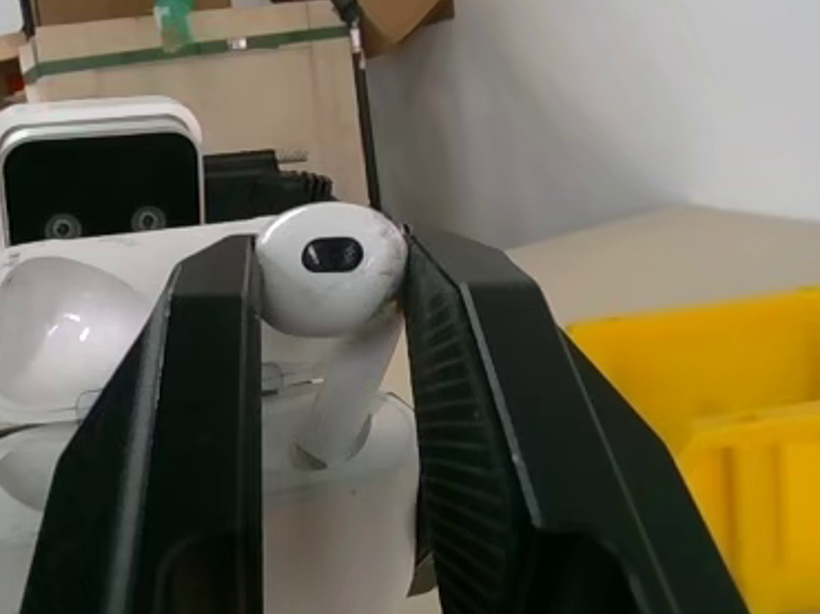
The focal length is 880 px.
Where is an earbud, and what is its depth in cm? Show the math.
Pixel: (329, 258)
Edges: (332, 202), (332, 335)
Apparent size = 335 - 202 = 133 px
Physical size: about 1.5 cm
Distance = focal length * physical size / apparent size = 880 * 1.5 / 133 = 9.9 cm
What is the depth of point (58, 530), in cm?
6.2
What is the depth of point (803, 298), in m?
0.41
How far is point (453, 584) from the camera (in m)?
0.07
